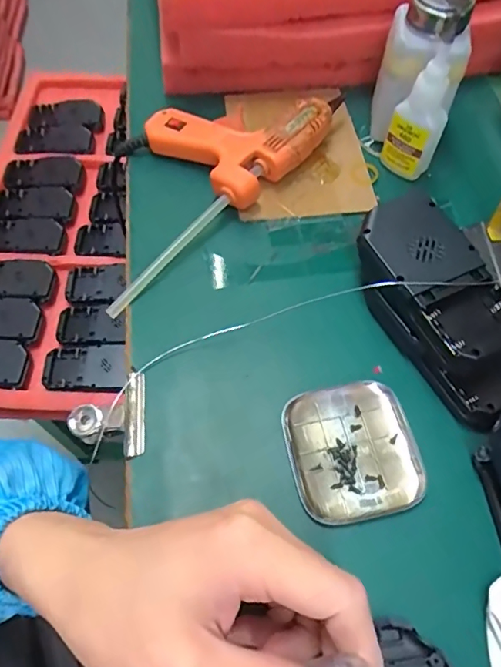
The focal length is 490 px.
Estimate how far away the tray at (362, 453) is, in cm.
27.4
